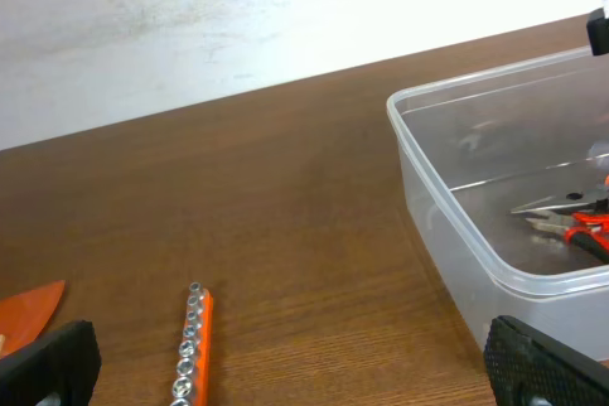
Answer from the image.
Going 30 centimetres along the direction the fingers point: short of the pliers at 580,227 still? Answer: No
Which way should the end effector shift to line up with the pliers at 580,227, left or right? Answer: right
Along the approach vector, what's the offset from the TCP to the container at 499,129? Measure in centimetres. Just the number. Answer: 23.7
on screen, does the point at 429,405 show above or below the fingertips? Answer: Below
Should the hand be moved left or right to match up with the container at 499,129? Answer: right
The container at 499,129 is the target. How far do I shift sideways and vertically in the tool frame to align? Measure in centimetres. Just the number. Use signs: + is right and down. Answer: 16.0, 2.1
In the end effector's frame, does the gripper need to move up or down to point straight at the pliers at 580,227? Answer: down
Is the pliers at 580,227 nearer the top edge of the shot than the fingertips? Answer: Yes
